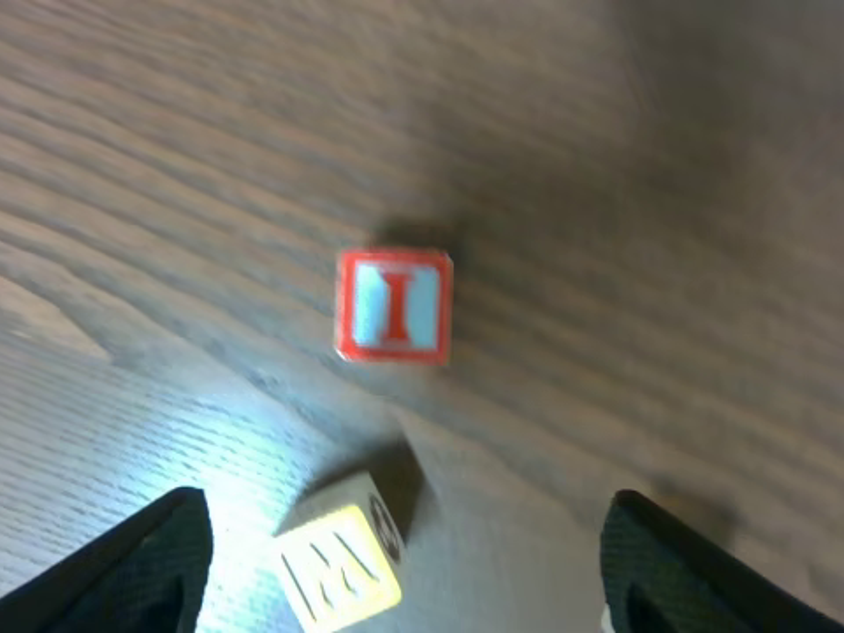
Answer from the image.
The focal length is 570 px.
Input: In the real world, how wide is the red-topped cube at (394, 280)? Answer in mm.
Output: Best guess: 32mm.
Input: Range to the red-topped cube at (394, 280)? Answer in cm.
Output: The camera is 15.7cm from the red-topped cube at (394, 280).
